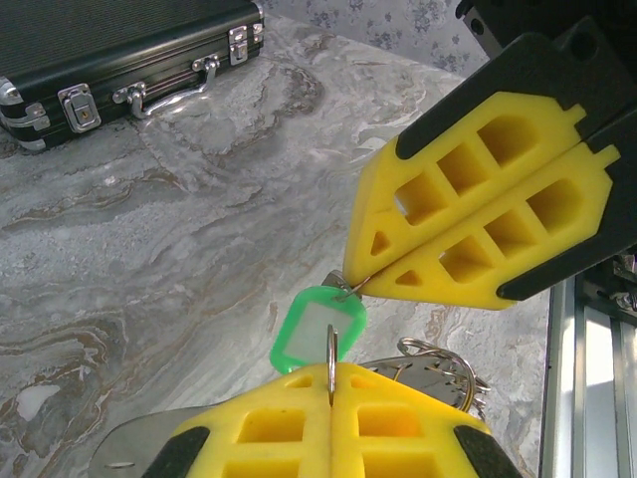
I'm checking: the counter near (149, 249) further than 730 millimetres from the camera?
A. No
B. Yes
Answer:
A.
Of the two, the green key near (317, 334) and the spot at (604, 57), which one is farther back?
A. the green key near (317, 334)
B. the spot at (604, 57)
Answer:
A.
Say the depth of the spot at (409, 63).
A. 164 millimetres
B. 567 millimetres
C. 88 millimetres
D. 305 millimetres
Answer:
B.
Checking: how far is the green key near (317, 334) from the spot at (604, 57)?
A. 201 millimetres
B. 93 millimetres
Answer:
B.
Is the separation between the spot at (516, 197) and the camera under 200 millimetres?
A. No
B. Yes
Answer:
B.
